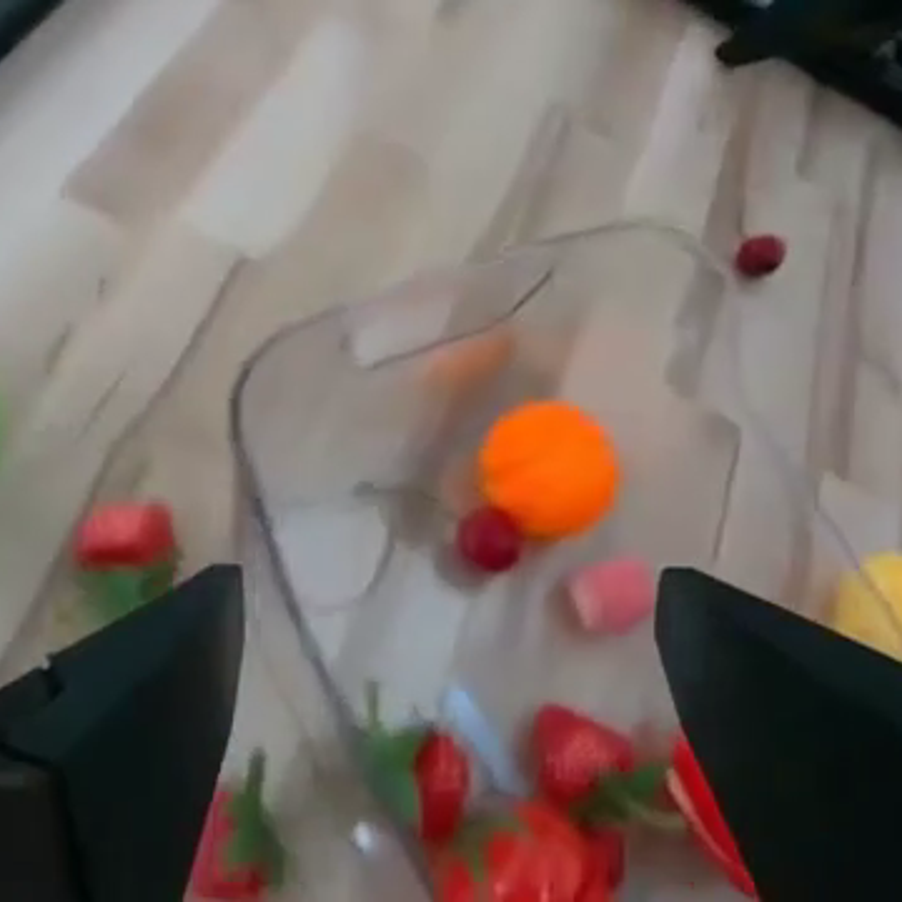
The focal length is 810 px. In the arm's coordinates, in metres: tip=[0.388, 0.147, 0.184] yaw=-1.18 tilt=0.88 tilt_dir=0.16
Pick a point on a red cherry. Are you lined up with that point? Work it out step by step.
Red cherry: at (487, 529)
Where the gripper would land, going straight down: (270, 774)
Gap right in the image ≈ 0.070 m
Gap up in the image ≈ 0.084 m
Image right, in the arm's axes = (cos(yaw), sin(yaw)) = (cos(-1.18), sin(-1.18)) = (0.381, -0.925)
Image up, in the arm's axes = (-sin(yaw), cos(yaw)) = (0.925, 0.381)
Move = gap right * image right + gap up * image up = 0.070 * (0.381, -0.925) + 0.084 * (0.925, 0.381) = (0.104, -0.033) m
Target = tip + move = (0.388, 0.147) + (0.104, -0.033) = (0.492, 0.114) m
Length of the move = sqrt(0.104^2 + (-0.033)^2) = 0.109 m
Lined up (within 0.02 m)? 0.109 >= 0.02, so no
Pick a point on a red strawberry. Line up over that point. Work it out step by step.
Red strawberry: at (126, 529)
Where the gripper would land, going straight down: (270, 774)
Gap right in the image ≈ -0.054 m
Gap up in the image ≈ 0.064 m
Image right, in the arm's axes = (cos(yaw), sin(yaw)) = (cos(-1.18), sin(-1.18)) = (0.381, -0.925)
Image up, in the arm's axes = (-sin(yaw), cos(yaw)) = (0.925, 0.381)
Move = gap right * image right + gap up * image up = -0.054 * (0.381, -0.925) + 0.064 * (0.925, 0.381) = (0.039, 0.074) m
Target = tip + move = (0.388, 0.147) + (0.039, 0.074) = (0.427, 0.221) m
Length of the move = sqrt(0.039^2 + 0.074^2) = 0.084 m
Lined up before moving (within 0.02 m)? 0.084 >= 0.02, so no
